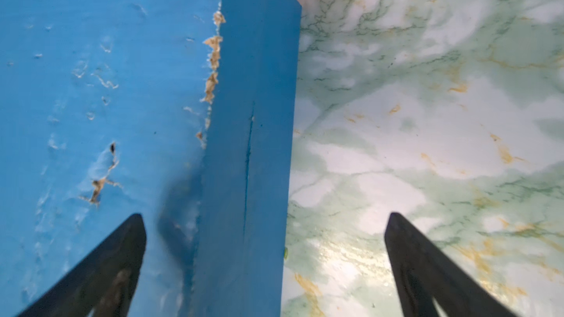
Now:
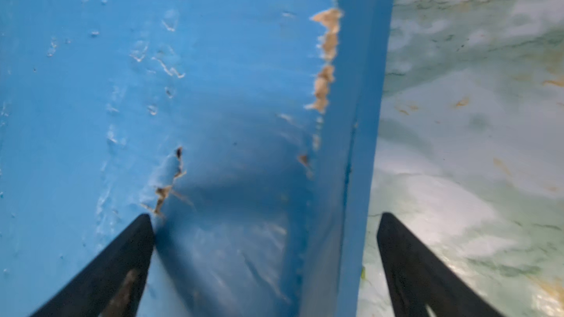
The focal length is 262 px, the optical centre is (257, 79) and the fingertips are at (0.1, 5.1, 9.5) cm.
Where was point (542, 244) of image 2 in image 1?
[460, 218]
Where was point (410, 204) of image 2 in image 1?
[362, 200]
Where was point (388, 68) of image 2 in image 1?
[336, 83]
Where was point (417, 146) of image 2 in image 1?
[364, 148]
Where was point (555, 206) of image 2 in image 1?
[465, 186]
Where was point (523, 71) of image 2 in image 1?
[435, 82]
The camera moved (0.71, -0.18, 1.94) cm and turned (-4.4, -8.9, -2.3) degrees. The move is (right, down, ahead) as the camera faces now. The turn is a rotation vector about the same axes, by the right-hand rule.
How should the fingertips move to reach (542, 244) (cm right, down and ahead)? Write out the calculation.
Same point in image 1: (460, 218)
Lens distortion: small
Corrected for the turn = (460, 218) rotated by (4.4, 8.9, 2.3) degrees = (517, 221)
Parallax in x = 517 - 542 = -25 px
Pixels from centre = 517 - 257 = 260 px
Depth = (focal length * move right - pixels from centre * move ahead) / parallax = (262 * 0.71 - 260 * 1.94) / (-25) = (186.02 - 504.4) / (-25) = -318.38 / (-25) = 12.7 cm
Right of the camera: about 13.8 cm
Down from the camera: about 7.6 cm
From the fingertips = (right, down, depth) - fingertips = (13.8, 7.6, 12.7) - (0.1, 5.1, 9.5) = (13.7, 2.5, 3.2) cm
Would closing now pinch that exact spot? no
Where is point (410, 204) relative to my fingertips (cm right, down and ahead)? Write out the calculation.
Same point in image 1: (362, 200)
Lens distortion: small, but non-square pixels can throw off triangulation
Estimated depth: about 15.4 cm
Right of the camera: about 8.9 cm
Down from the camera: about 6.9 cm
From the fingertips = (right, down, depth) - fingertips = (8.9, 6.9, 15.4) - (0.1, 5.1, 9.5) = (8.8, 1.8, 5.9) cm
Would closing now pinch that exact spot? no
